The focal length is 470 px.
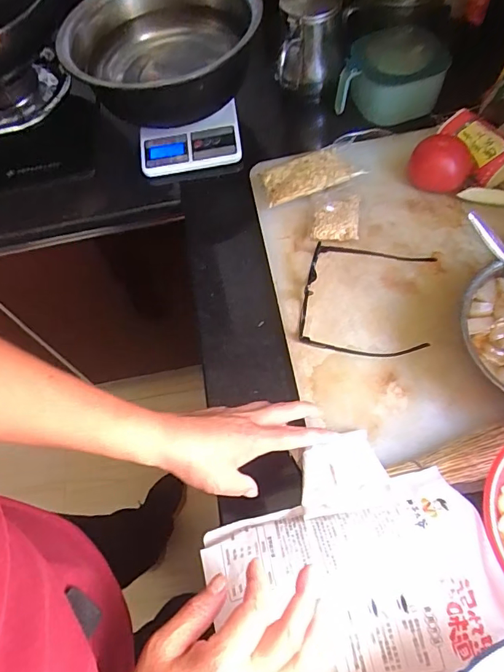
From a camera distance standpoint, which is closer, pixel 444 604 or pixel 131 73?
pixel 444 604

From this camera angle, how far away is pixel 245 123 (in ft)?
2.367

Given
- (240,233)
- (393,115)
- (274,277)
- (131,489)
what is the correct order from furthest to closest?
(131,489) → (240,233) → (393,115) → (274,277)

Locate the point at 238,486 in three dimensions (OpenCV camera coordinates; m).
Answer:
(-0.012, 0.130, 0.403)

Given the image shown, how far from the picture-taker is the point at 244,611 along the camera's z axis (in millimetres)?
295

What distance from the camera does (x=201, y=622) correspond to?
30.6 centimetres

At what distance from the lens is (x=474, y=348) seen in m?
0.463

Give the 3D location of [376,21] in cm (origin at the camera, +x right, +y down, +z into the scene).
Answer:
(19.1, -48.2, 71.7)

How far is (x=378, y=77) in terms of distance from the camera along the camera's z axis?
2.168ft

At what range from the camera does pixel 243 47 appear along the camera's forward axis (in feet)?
1.987

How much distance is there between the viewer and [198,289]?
617 mm

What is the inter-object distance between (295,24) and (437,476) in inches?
24.15

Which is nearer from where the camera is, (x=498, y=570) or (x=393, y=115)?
(x=498, y=570)

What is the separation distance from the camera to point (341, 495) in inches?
16.32

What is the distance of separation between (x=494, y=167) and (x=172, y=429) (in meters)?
0.523

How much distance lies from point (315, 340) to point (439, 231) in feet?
0.735

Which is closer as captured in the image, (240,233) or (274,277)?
(274,277)

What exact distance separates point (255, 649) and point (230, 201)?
0.631 m

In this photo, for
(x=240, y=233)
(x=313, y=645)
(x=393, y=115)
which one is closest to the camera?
(x=313, y=645)

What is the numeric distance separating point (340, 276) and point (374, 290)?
0.046 metres

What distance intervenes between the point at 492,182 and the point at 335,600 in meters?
0.528

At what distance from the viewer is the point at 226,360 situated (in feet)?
1.902

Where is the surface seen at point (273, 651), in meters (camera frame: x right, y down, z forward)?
(0.013, 0.195, 0.289)
